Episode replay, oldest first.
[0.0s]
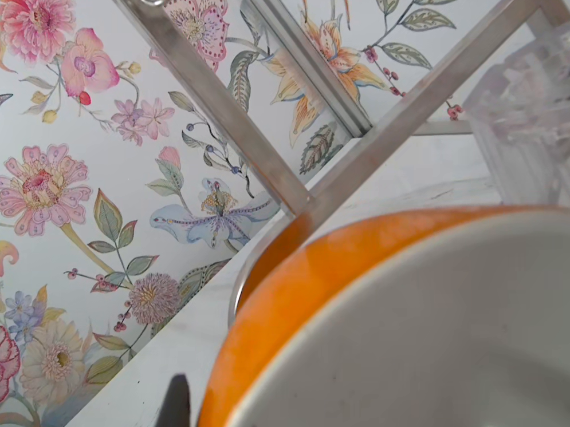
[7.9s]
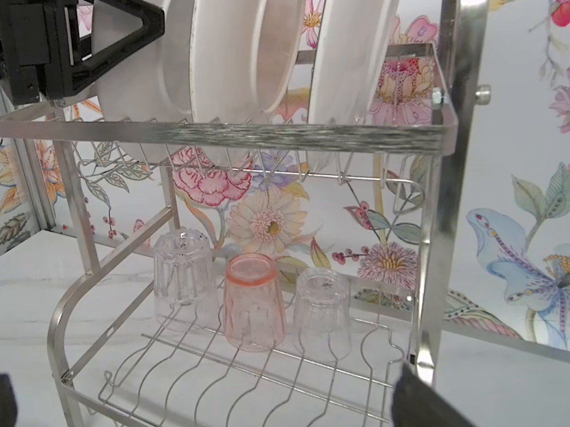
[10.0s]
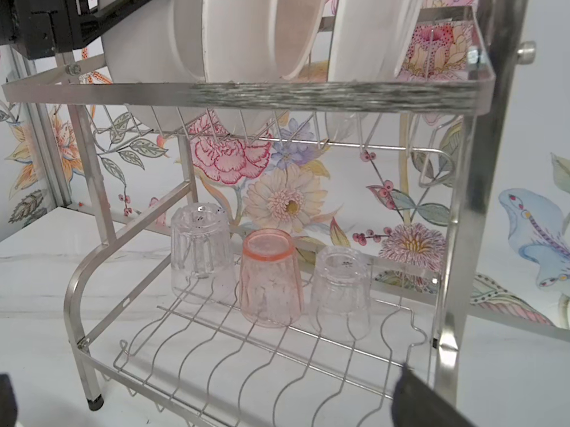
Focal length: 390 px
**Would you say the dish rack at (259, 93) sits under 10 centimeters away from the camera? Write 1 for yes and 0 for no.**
0

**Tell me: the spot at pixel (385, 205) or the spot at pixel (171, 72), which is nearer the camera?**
spot at pixel (171, 72)

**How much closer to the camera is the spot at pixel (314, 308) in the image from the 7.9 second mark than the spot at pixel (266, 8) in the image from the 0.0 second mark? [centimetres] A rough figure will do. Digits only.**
19

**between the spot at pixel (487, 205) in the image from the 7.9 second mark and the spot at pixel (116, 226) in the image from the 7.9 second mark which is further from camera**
spot at pixel (116, 226) in the image from the 7.9 second mark

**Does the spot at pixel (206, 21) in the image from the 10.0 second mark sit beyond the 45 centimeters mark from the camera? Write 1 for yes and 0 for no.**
0

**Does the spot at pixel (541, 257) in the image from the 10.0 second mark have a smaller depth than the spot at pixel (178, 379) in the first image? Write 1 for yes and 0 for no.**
0

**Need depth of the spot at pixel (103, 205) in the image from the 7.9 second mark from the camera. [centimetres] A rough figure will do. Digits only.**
75

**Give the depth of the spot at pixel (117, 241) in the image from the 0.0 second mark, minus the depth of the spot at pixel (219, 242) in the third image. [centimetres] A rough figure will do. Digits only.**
17

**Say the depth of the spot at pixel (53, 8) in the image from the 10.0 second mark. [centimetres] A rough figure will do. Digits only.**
16

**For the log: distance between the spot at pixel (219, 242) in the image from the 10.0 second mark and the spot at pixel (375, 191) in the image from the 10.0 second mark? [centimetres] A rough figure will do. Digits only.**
24

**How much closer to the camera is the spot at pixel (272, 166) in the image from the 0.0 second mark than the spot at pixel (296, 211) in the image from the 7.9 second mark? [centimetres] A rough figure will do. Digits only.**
44

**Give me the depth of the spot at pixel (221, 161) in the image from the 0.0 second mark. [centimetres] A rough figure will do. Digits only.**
66

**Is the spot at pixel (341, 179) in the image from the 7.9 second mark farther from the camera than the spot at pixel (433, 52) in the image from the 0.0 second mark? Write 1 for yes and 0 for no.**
1

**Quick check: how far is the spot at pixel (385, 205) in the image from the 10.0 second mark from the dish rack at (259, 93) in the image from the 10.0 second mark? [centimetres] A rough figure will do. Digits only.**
43

